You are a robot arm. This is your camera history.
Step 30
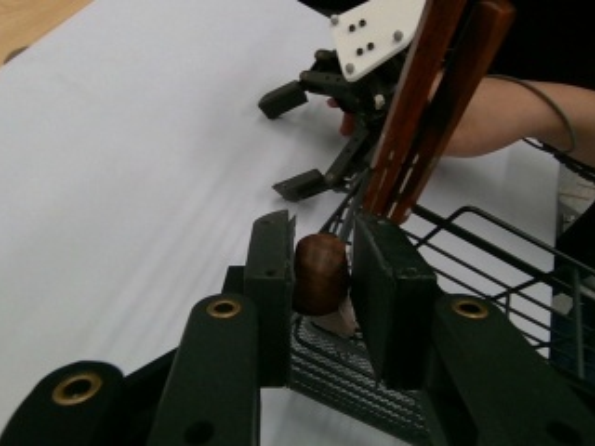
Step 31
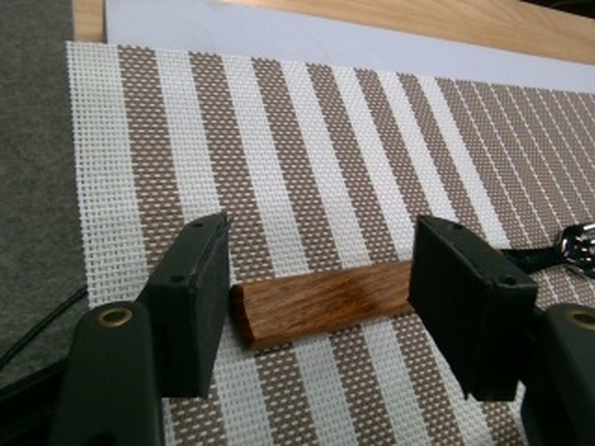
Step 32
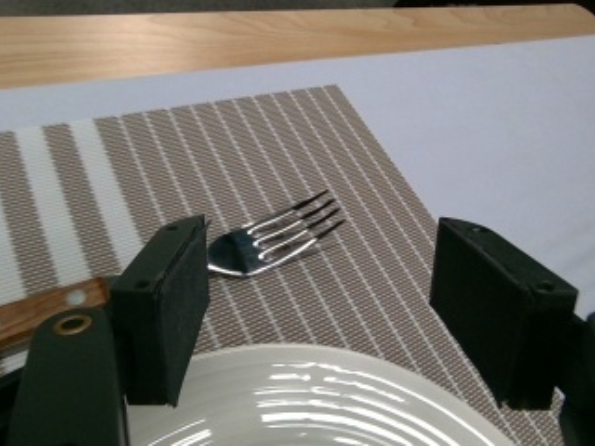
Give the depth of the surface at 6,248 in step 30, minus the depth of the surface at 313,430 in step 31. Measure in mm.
146mm
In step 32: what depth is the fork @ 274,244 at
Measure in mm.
188mm
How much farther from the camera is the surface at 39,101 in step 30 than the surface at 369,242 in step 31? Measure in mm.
167mm
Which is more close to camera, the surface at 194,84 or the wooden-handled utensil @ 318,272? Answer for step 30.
the wooden-handled utensil @ 318,272
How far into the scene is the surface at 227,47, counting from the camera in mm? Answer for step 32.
287mm
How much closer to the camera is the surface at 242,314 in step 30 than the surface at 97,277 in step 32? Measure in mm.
79mm
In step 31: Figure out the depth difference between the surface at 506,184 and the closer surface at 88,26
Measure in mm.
26mm
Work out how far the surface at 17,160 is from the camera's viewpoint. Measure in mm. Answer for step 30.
277mm
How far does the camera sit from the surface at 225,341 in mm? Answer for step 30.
63mm
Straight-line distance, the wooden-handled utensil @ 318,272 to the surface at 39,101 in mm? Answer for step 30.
308mm
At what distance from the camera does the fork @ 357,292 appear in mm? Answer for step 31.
116mm
